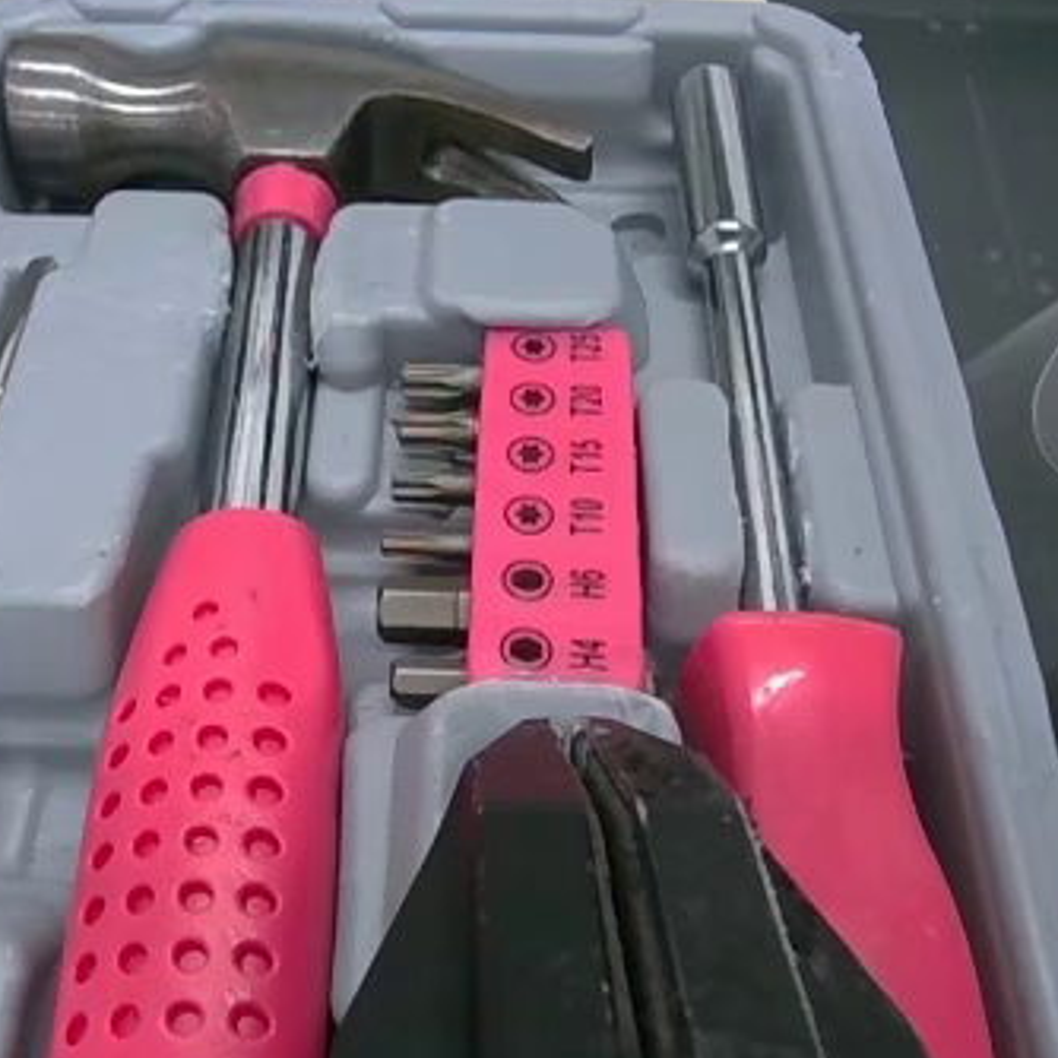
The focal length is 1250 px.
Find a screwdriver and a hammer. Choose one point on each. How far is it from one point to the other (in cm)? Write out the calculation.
Screwdriver: pixel (787, 692), depth ≈ 10.9 cm
Hammer: pixel (188, 1031), depth ≈ 9.3 cm
Offset in the image plane ≈ 5.5 cm
Depth offset = 10.9 − 9.3 = 1.6 cm
Total distance = √(offset in the image plane² + depth offset²) = √(5.5² + 1.6²) = 5.7 cm
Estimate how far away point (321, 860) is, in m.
0.102
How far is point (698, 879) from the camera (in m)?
0.070
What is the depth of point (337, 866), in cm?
10.5
